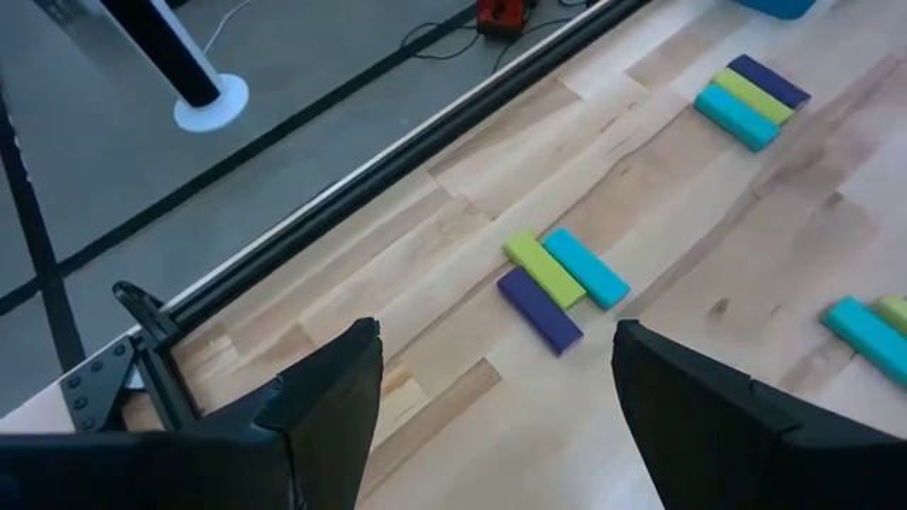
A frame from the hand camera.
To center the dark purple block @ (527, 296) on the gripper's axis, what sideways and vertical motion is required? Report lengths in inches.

1.8 in right, then 3.8 in down

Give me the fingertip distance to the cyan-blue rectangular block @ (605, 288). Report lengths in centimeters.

27.1 cm

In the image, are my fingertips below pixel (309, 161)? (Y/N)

Y

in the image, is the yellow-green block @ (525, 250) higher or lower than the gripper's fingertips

higher

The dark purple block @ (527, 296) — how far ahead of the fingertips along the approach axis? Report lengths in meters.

0.237 m

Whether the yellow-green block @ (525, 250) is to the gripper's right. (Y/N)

Y

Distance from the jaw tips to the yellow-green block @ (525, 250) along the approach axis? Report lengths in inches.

10.5 in

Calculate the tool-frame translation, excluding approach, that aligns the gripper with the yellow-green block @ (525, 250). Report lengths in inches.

1.8 in right, then 2.7 in down

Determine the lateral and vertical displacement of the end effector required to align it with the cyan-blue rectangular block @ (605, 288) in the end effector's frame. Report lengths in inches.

4.1 in right, then 3.5 in down

